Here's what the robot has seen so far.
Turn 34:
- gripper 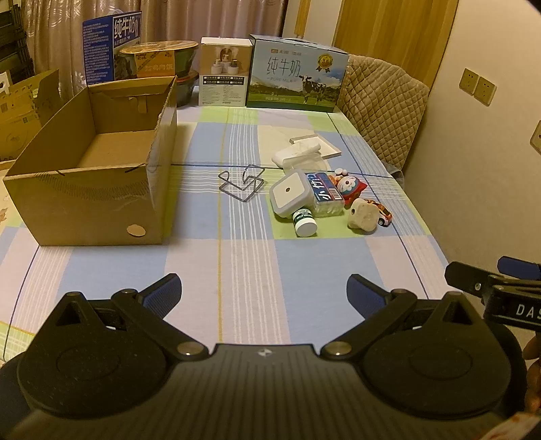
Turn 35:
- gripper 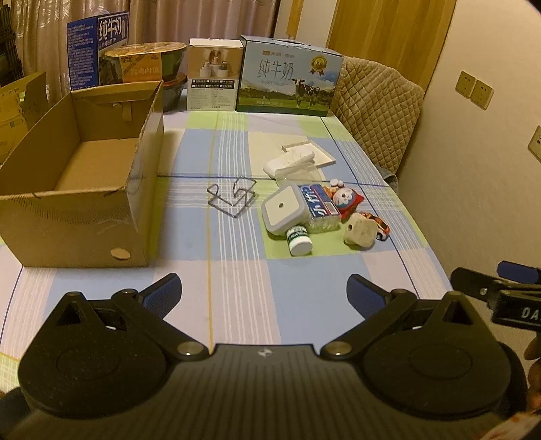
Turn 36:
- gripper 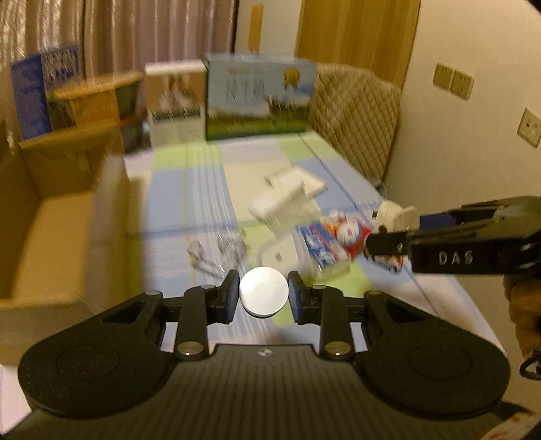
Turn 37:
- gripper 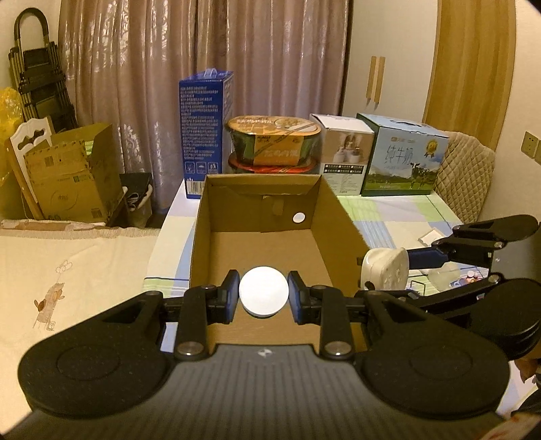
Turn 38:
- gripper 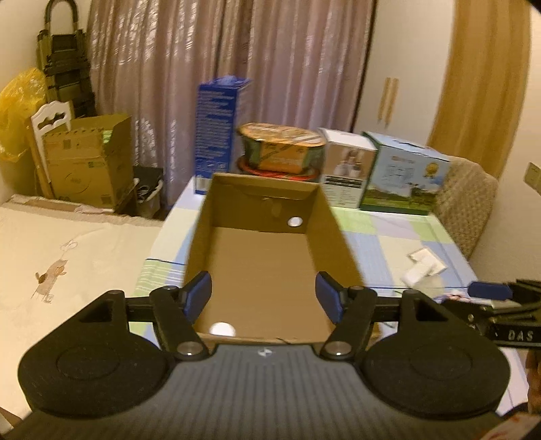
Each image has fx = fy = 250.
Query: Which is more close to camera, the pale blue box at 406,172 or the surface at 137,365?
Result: The surface at 137,365
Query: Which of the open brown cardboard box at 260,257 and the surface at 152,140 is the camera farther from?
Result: The surface at 152,140
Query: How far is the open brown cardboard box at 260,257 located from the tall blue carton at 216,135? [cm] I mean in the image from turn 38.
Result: ~28.7 cm
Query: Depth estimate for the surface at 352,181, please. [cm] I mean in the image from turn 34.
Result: ~41.1 cm
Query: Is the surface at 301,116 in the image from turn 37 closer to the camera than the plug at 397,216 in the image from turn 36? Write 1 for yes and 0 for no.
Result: 0
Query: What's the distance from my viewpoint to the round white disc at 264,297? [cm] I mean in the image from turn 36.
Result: ~13.6 cm
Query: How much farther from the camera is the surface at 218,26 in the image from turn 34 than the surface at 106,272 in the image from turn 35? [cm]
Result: 93.0 cm
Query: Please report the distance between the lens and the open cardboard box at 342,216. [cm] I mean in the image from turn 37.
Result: ~37.2 cm
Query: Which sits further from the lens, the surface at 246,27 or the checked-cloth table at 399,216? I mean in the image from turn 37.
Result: The surface at 246,27
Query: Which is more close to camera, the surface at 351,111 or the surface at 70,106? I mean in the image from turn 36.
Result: The surface at 70,106
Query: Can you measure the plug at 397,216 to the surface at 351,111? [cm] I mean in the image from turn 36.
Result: ~69.9 cm
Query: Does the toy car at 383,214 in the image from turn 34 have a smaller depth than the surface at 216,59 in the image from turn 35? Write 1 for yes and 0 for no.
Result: 1
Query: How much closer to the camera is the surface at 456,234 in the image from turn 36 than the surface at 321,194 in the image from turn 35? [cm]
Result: 28.6 cm
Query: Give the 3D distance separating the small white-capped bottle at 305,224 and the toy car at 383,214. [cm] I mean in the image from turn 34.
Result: ~15.8 cm
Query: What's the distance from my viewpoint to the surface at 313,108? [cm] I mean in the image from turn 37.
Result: ~147.2 cm
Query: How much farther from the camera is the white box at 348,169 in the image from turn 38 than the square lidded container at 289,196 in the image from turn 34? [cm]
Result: 24.8 cm
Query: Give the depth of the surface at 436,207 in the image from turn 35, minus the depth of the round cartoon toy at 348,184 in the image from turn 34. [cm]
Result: 43.4 cm
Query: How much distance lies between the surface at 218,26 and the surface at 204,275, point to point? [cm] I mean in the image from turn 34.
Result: ~151.7 cm
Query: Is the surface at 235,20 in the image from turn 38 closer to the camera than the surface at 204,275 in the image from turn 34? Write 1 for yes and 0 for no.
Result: 0
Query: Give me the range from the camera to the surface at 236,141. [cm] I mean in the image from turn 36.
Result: ~59.4 cm
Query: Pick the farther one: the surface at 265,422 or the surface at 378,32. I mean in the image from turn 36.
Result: The surface at 378,32
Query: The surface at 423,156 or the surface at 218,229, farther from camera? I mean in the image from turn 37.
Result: The surface at 423,156
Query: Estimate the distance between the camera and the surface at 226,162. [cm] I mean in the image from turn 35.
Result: ~47.0 cm
